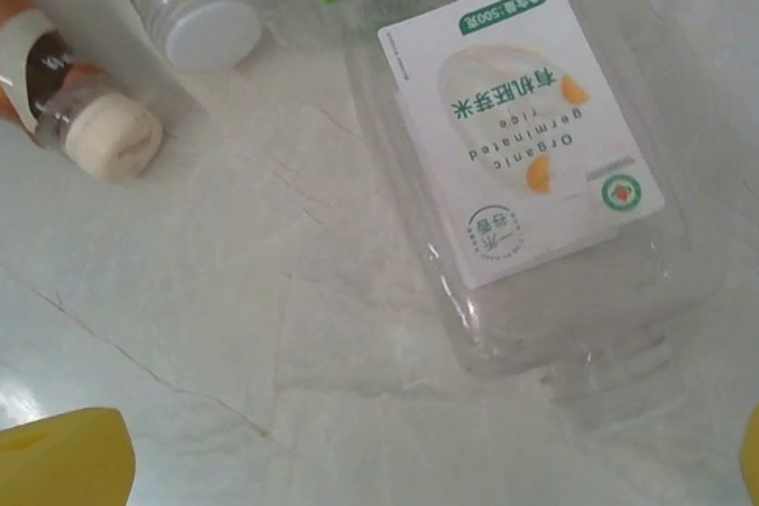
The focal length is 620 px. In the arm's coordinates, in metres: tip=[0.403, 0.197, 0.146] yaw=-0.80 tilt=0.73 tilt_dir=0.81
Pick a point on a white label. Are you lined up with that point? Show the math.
White label: pixel (519, 166)
Spot straight below the gripper: (445, 403)
Gap right in the picture ≈ 0.024 m
Gap up in the picture ≈ 0.070 m
Picture right, in the arm's axes = (cos(yaw), sin(yaw)) = (cos(-0.80), sin(-0.80)) = (0.697, -0.717)
Picture up, in the arm's axes = (-sin(yaw), cos(yaw)) = (0.717, 0.697)
Move = gap right × picture right + gap up × picture up = 0.024 × (0.697, -0.717) + 0.070 × (0.717, 0.697) = (0.067, 0.032) m
New position = tip + move = (0.403, 0.197) + (0.067, 0.032) = (0.470, 0.229) m
Distance to move = √(0.067² + 0.032²) = 0.074 m
Lined up (within 0.02 m)? 0.074 ≥ 0.02, so no
